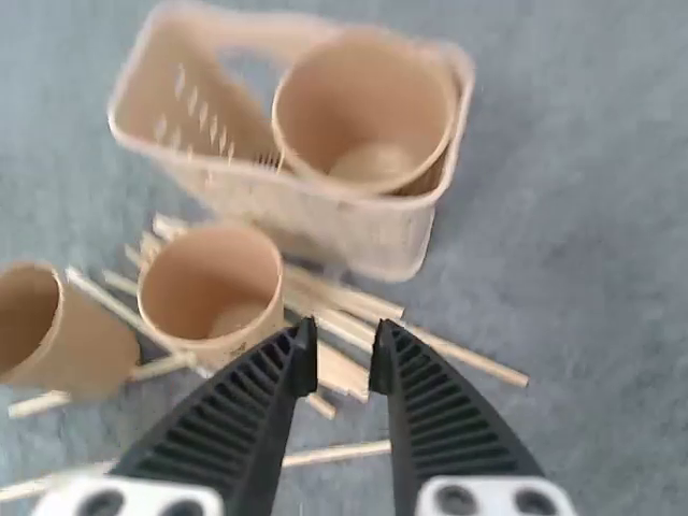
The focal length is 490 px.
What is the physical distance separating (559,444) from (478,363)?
6.6 cm

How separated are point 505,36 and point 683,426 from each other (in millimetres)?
301

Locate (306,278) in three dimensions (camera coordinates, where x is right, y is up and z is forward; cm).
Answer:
(-2.3, -1.8, 34.2)

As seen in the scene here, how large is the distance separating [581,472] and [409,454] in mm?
265

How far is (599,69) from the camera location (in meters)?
0.368

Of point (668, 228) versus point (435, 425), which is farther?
point (668, 228)

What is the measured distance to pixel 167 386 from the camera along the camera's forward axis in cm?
33.7

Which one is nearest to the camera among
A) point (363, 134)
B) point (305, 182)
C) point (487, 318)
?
point (305, 182)

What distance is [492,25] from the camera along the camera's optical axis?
1.278 feet

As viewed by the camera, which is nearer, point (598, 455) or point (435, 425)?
point (435, 425)

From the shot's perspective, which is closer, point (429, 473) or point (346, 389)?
point (429, 473)

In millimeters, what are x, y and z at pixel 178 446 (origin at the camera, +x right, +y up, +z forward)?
(-28, -34, 86)

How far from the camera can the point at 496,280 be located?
0.331m

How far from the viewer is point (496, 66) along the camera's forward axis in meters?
0.378

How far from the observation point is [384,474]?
307mm

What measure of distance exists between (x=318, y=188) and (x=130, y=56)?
0.310 meters

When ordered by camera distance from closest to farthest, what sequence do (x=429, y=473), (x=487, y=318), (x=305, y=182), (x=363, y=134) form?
1. (x=429, y=473)
2. (x=305, y=182)
3. (x=363, y=134)
4. (x=487, y=318)

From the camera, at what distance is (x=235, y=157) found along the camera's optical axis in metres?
0.317

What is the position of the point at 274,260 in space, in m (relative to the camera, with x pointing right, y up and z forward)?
(-0.037, -0.004, 0.275)

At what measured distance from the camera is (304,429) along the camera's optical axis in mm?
319

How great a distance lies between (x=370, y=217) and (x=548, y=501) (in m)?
0.160

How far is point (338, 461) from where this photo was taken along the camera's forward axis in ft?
1.021

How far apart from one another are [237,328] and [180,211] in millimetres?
104
